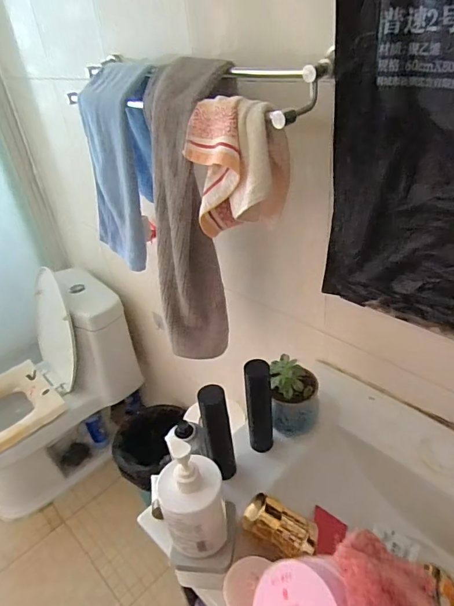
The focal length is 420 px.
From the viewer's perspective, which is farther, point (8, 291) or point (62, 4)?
point (8, 291)

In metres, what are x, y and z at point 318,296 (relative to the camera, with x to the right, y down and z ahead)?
(0.183, -0.012, 0.854)

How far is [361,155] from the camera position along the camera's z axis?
1.937 ft

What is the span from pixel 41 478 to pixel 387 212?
1.361 m

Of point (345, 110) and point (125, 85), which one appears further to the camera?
point (125, 85)

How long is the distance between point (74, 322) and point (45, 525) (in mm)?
670

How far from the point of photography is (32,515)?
1.409 meters

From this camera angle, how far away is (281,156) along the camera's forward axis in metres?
0.600

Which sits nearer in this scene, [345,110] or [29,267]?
[345,110]

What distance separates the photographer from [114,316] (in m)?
1.362

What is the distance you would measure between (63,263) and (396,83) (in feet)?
4.467

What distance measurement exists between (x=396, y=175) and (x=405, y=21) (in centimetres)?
17.5

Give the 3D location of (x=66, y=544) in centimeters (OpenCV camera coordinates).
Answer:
(-49.7, 74.9, 131.9)

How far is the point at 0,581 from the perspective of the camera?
124.0cm

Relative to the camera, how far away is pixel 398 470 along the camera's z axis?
0.685 meters

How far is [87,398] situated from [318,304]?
915 millimetres

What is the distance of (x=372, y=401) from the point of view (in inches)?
30.43

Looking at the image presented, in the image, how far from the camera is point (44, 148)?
150.8 cm

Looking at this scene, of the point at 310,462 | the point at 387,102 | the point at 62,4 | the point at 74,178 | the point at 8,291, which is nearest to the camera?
the point at 387,102

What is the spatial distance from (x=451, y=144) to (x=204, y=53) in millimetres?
2053

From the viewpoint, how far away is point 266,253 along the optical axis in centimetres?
92.2

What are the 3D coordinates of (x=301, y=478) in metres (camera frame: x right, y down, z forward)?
(0.125, 0.291, 0.706)

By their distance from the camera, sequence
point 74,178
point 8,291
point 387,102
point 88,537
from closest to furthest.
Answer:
1. point 387,102
2. point 88,537
3. point 74,178
4. point 8,291
